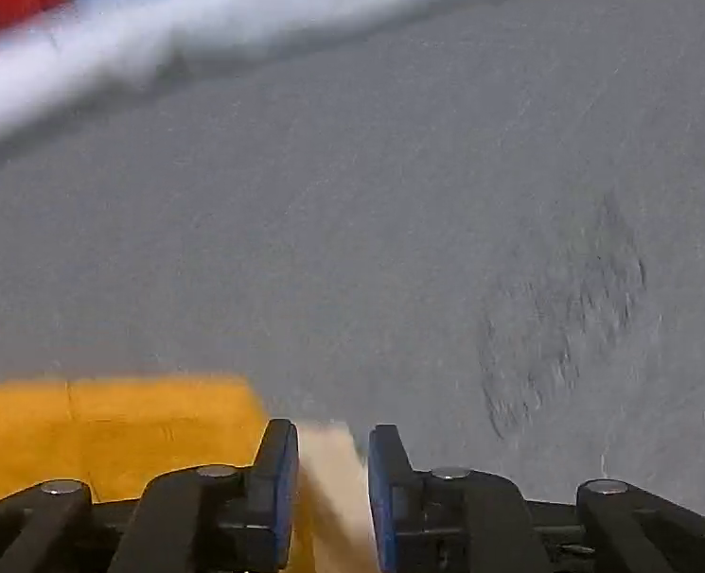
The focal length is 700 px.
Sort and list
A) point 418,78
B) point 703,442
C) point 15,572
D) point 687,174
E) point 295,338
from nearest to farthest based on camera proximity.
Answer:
point 15,572
point 703,442
point 295,338
point 687,174
point 418,78

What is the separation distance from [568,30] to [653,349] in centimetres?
36.1

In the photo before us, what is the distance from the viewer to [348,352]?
321mm

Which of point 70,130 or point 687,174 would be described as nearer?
point 687,174

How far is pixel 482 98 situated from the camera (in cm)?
48.2

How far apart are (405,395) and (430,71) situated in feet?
1.021

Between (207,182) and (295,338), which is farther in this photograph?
(207,182)

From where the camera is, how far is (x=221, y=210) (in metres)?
0.420

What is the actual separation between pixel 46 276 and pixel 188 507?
352 millimetres

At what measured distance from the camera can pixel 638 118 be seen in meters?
0.437

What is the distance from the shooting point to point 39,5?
26.21 inches

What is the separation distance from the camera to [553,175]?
400 mm

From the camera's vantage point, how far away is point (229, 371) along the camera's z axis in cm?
32.1

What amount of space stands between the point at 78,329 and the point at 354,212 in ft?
0.544

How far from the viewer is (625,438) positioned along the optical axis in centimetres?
26.4

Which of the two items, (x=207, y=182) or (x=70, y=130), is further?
(x=70, y=130)

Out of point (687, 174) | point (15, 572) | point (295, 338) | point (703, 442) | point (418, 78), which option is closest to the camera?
point (15, 572)

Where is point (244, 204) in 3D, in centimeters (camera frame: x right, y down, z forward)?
(-6.5, -4.9, 42.2)

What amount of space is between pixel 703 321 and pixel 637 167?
0.129 meters

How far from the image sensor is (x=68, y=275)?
0.393 meters

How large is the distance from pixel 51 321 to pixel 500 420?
0.242 m

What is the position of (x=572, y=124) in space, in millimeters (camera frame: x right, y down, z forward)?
(144, -106, 442)

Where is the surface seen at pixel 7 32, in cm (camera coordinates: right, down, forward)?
(-36.8, -27.1, 65.9)
